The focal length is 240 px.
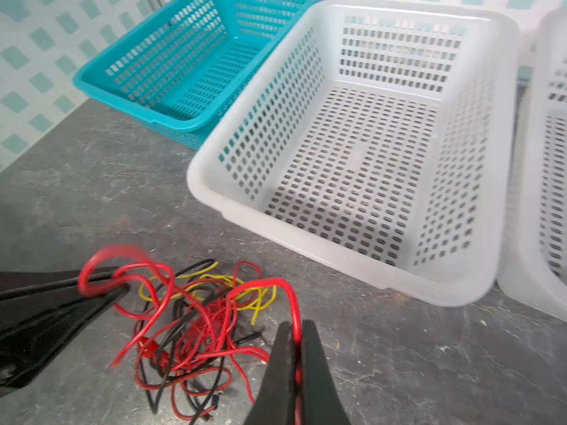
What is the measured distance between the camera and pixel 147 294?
0.995ft

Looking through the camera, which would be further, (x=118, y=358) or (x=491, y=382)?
(x=118, y=358)

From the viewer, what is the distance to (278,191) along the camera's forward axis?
1.075ft

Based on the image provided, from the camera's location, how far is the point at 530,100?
20.1cm

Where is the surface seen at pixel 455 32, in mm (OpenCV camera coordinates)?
(228, -222, 292)

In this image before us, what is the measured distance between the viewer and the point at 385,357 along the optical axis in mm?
229

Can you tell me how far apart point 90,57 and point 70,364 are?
0.615 meters

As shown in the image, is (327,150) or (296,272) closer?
(296,272)

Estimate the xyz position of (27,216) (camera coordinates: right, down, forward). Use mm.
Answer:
(-400, 5, 399)

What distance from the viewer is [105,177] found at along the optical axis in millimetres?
408

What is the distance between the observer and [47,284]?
0.142 meters

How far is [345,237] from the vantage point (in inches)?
11.07

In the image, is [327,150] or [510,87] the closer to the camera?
[510,87]

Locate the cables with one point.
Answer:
(203, 316)

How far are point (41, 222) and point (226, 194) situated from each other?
1.076ft

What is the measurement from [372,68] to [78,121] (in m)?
0.567

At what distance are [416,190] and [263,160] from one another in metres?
0.200

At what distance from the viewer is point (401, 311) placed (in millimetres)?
243
